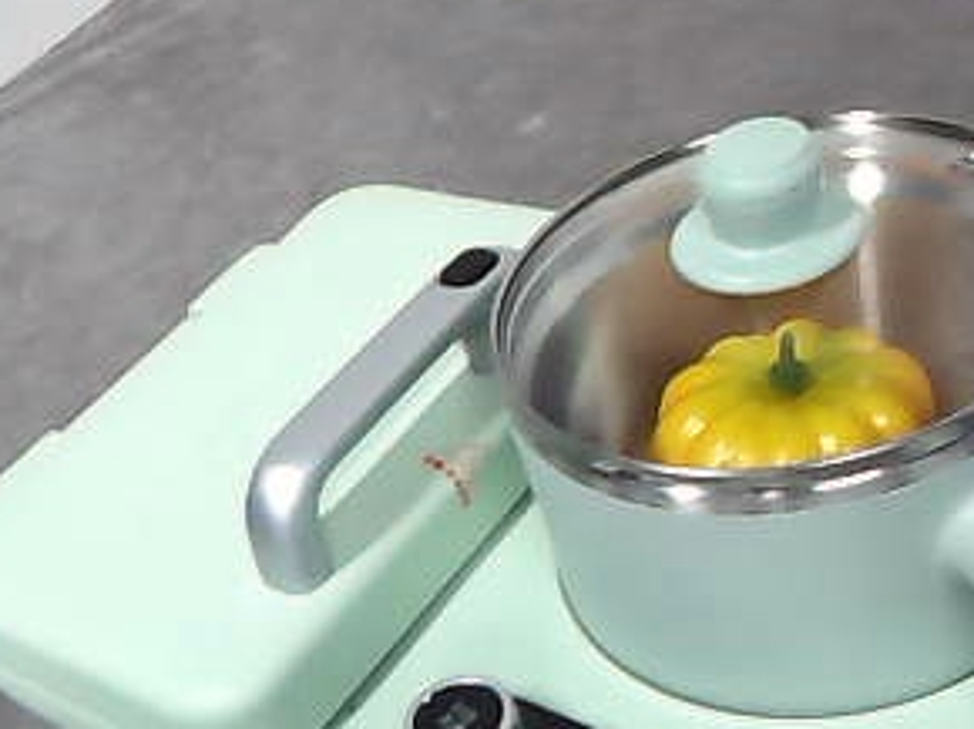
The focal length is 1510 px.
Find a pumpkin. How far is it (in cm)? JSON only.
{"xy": [797, 398], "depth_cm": 43.1}
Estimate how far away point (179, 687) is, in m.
0.452
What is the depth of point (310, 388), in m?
0.533
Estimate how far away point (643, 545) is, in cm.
39.3
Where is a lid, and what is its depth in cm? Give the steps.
Position in the image: (797, 270)
Endpoints: (779, 118), (814, 503)
Span in pixels = sqrt((814 - 779)**2 + (503 - 118)**2) = 387 px
True span ~ 10.0 cm
Depth = focal length * true span / span in pixels = 1510 * 10.0 / 387 = 39.0 cm
